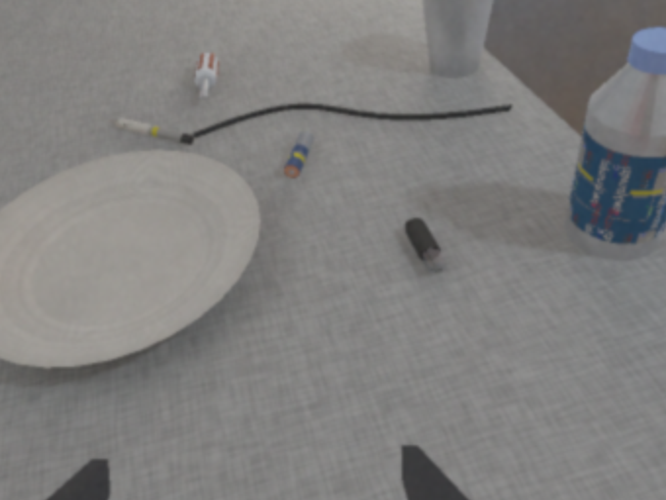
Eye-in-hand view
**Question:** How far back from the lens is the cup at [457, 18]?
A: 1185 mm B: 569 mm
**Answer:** B

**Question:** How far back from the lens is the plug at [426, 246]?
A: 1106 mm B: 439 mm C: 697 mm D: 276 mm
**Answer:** B

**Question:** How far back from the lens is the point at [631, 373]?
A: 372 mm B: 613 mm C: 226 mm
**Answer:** A

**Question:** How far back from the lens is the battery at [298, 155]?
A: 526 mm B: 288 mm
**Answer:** A

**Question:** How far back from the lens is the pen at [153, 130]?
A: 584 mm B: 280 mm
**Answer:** A

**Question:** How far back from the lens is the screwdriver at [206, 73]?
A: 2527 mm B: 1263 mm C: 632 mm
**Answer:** C

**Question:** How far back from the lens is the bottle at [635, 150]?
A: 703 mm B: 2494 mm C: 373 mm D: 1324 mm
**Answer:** C

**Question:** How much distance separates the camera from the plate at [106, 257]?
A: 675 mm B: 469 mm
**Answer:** B

